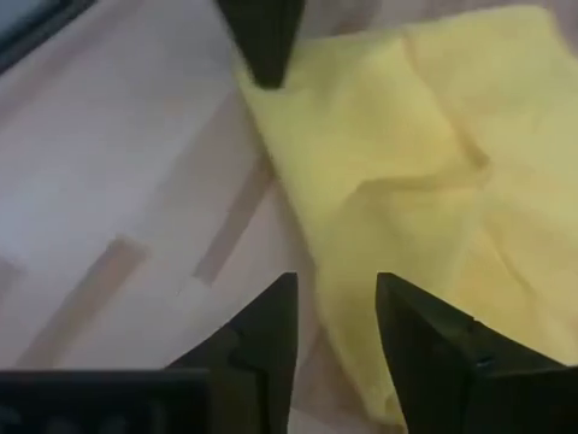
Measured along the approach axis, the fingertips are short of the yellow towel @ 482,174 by 8.3 cm.
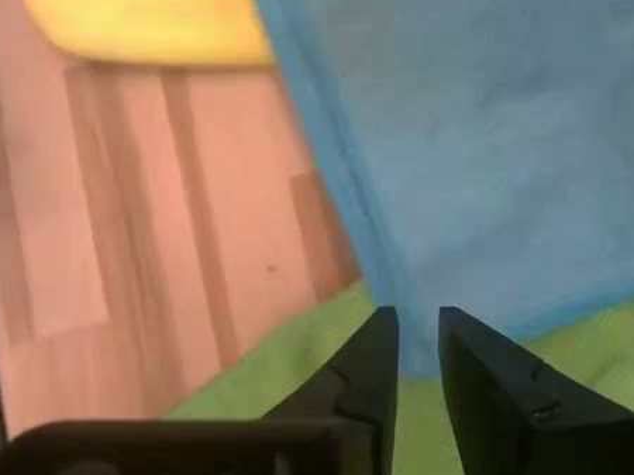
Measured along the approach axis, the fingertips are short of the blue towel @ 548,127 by 6.9 cm.
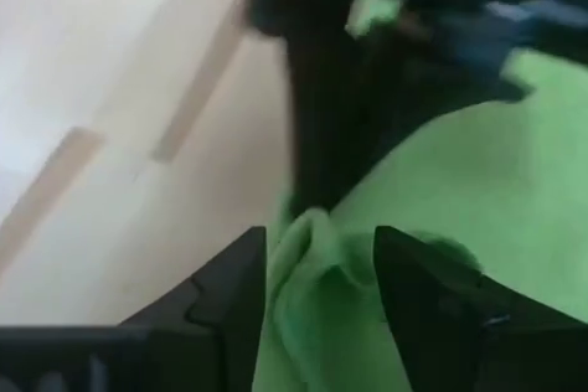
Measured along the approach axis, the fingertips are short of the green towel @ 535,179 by 5.8 cm.
